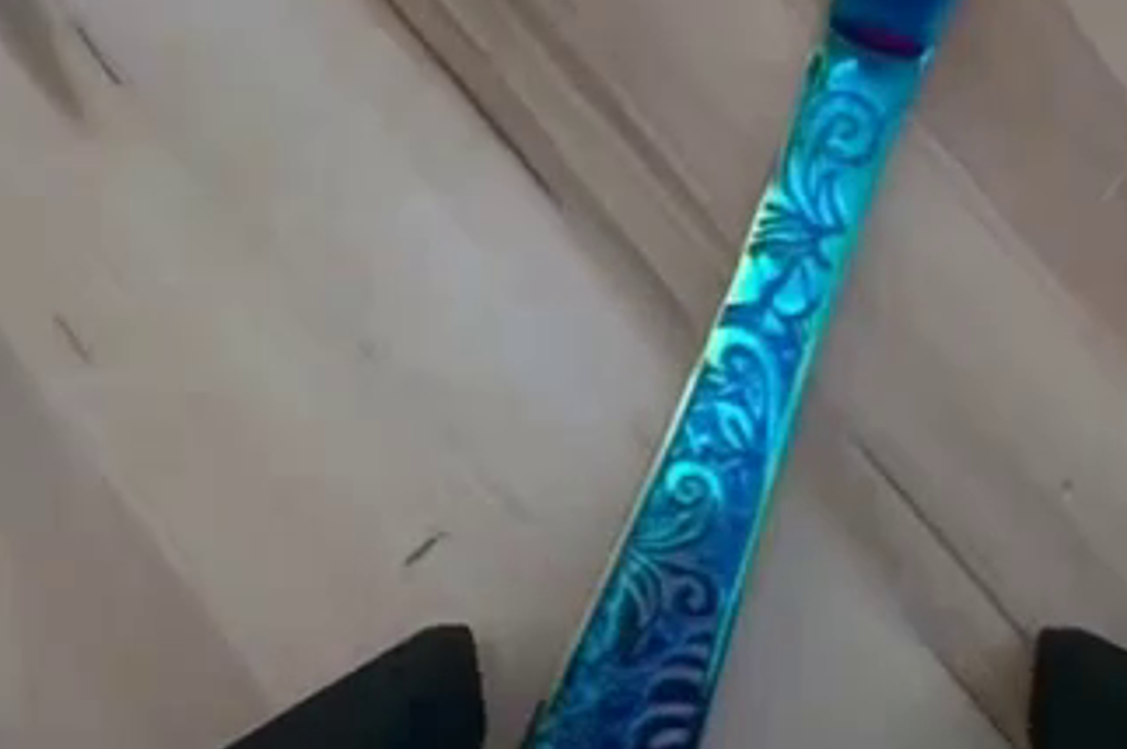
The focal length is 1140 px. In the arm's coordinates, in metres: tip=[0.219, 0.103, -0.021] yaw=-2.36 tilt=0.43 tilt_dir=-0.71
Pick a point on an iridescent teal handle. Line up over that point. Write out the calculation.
Iridescent teal handle: pixel (663, 593)
Going straight down, the gripper lands at: (768, 676)
Offset right in the image ≈ -0.009 m
Offset up in the image ≈ 0.008 m
Image right, in the arm's axes = (cos(yaw), sin(yaw)) = (cos(-2.36), sin(-2.36)) = (-0.710, -0.704)
Image up, in the arm's axes = (-sin(yaw), cos(yaw)) = (0.704, -0.710)
Move = offset right × image right + offset up × image up = -0.009 × (-0.710, -0.704) + 0.008 × (0.704, -0.710) = (0.012, 0.001) m
Target = tip + move = (0.219, 0.103) + (0.012, 0.001) = (0.231, 0.104) m
Length of the move = √(0.012² + 0.001²) = 0.012 m
Lined up to begin with (within 0.02 m)? 0.012 < 0.02, so yes
